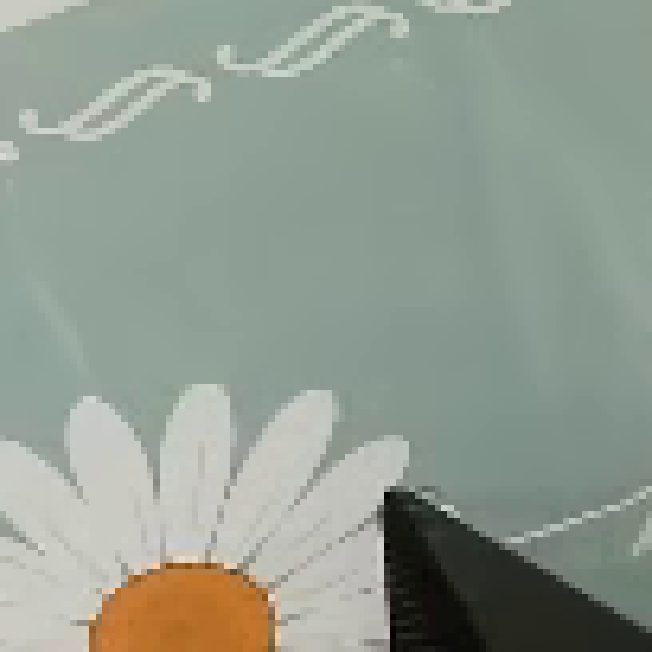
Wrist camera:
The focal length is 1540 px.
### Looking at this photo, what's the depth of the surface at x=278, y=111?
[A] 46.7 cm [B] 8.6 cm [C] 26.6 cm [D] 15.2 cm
C

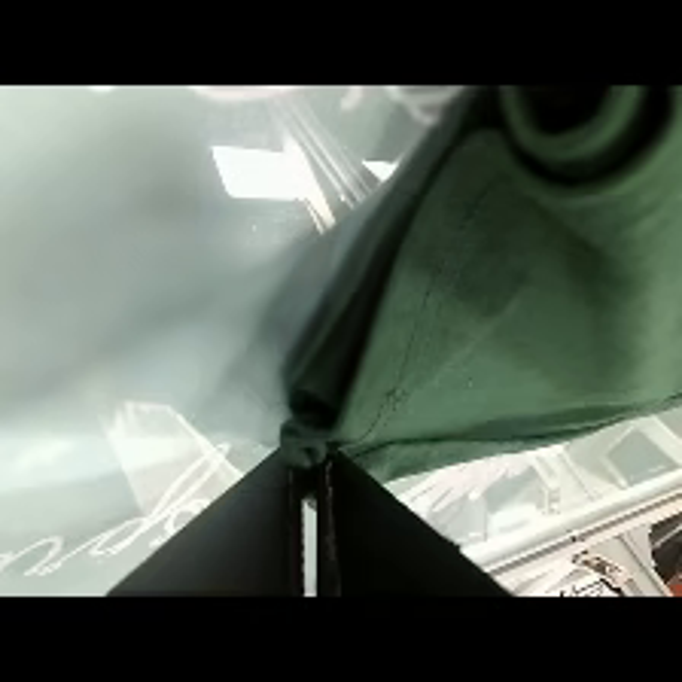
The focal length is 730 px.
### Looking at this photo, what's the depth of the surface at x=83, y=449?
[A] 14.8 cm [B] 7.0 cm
A

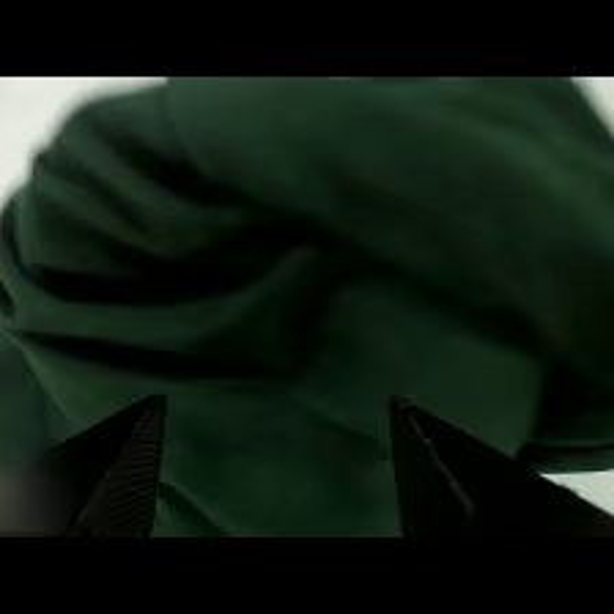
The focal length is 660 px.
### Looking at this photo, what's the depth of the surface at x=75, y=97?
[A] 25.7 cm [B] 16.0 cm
A

